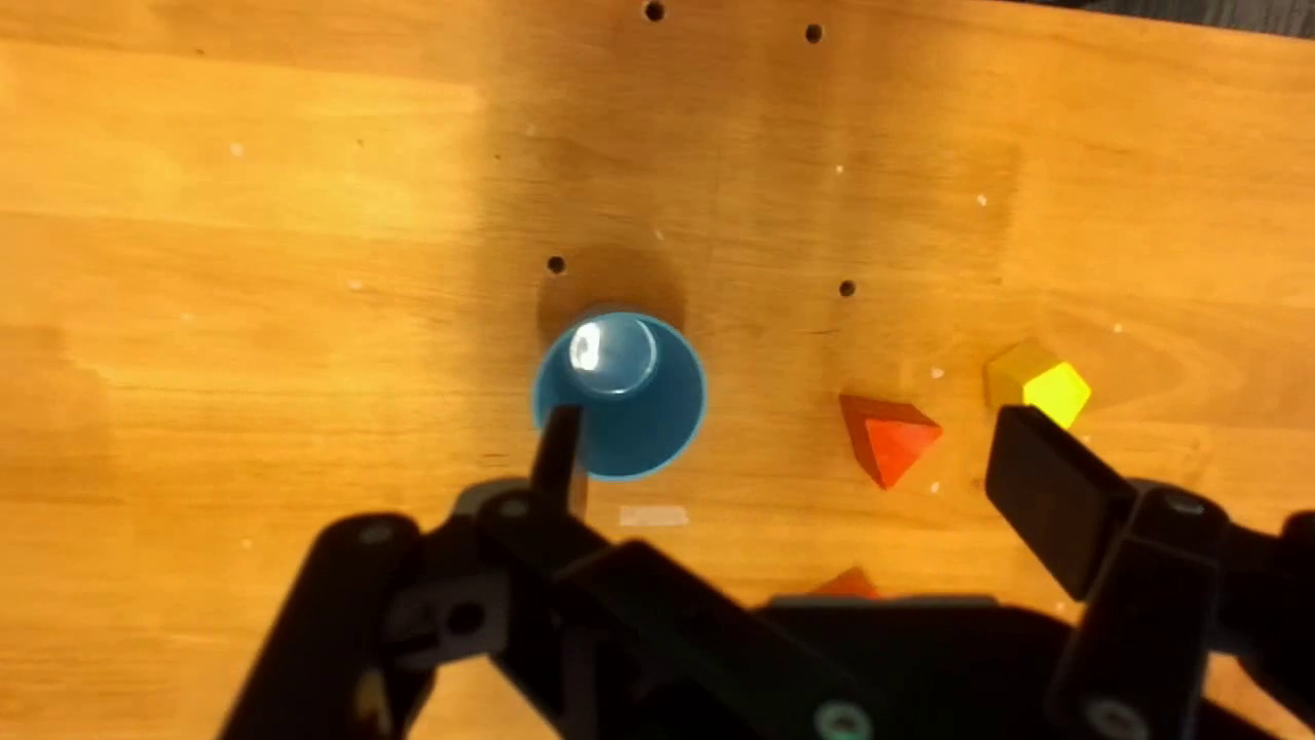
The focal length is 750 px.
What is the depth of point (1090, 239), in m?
0.422
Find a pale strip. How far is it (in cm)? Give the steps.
Location: (654, 514)
Edges: (617, 516), (688, 516)
Size in the image = 688 - 617 = 71 px
Physical size ~ 4.2 cm
Depth = focal length * physical size / size in the image = 750 * 4.2 / 71 = 44.4 cm
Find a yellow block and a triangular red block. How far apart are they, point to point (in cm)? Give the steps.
Yellow block: pixel (1032, 389), depth ~ 42.7 cm
Triangular red block: pixel (897, 443), depth ~ 41.8 cm
Gap across the image ~ 8.5 cm
Depth gap = 42.7 - 41.8 = 0.9 cm
Total distance = sqrt(gap across the image**2 + depth gap**2) = sqrt(8.5**2 + 0.9**2) = 8.5 cm
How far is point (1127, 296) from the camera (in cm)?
43.3
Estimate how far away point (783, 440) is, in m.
0.438
